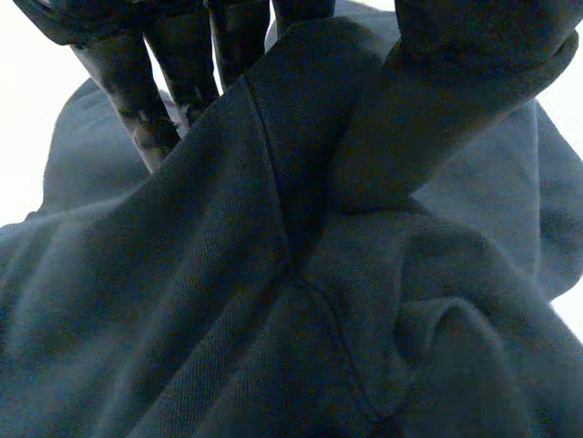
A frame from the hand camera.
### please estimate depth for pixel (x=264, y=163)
~96 mm

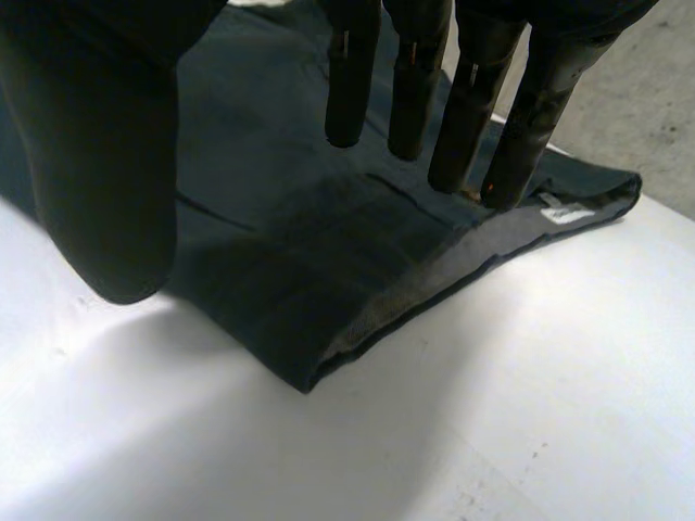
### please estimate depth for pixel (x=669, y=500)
~144 mm

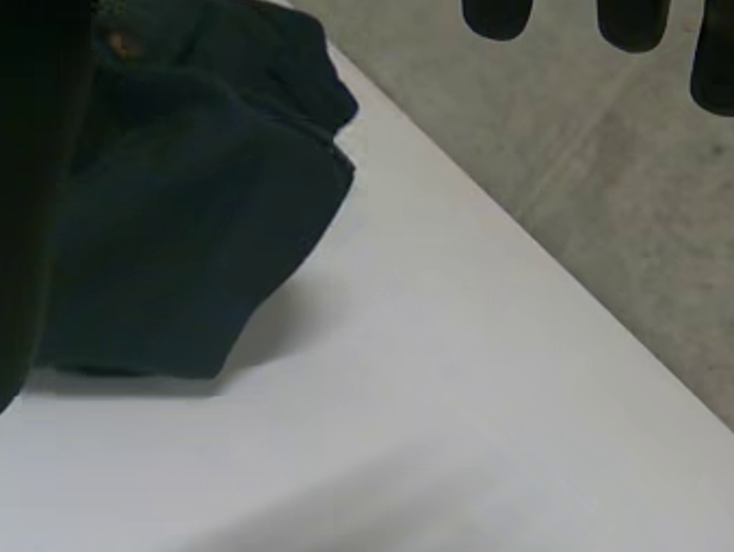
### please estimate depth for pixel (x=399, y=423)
~409 mm

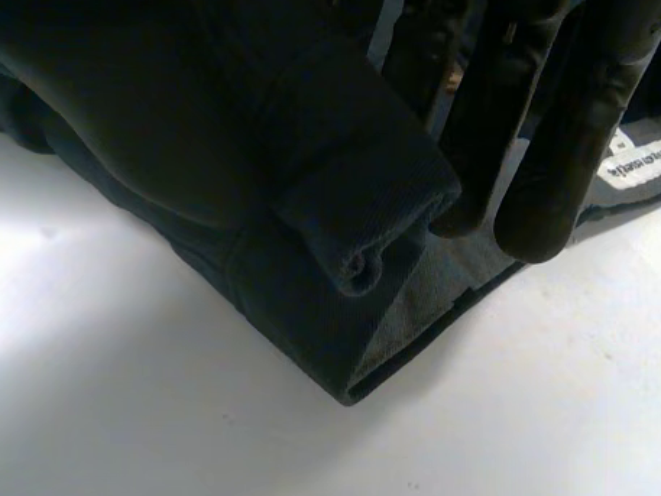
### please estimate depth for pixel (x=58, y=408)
~133 mm

